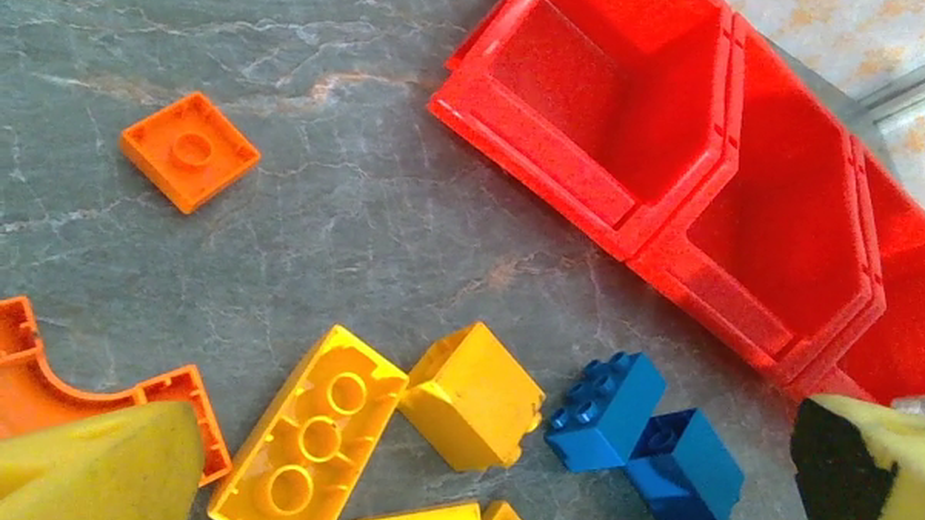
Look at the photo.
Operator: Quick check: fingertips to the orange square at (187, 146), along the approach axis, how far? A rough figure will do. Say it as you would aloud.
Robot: Twelve centimetres
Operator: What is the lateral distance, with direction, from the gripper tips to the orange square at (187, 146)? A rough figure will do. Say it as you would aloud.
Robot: Left: eleven centimetres
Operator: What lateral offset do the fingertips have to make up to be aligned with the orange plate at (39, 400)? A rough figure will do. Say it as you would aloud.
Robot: Left: twelve centimetres
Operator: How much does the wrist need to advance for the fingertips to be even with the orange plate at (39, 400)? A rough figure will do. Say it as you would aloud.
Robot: Five centimetres
